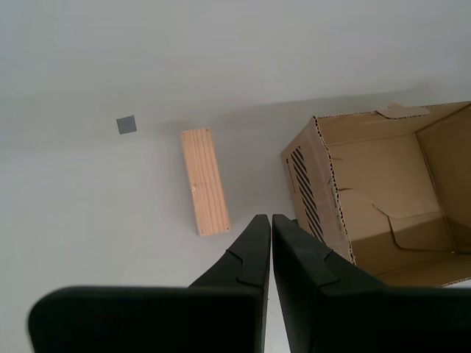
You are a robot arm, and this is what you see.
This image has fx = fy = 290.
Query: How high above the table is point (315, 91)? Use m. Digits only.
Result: 0.000
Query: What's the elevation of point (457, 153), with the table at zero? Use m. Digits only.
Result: 0.055
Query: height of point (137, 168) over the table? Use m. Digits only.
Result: 0.000
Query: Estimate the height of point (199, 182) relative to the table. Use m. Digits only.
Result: 0.058
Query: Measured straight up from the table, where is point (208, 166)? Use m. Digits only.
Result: 0.059
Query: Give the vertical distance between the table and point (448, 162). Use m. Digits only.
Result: 0.037
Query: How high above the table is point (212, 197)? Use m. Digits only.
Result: 0.058
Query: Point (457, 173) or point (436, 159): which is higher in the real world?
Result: point (457, 173)
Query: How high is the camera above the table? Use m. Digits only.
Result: 0.380
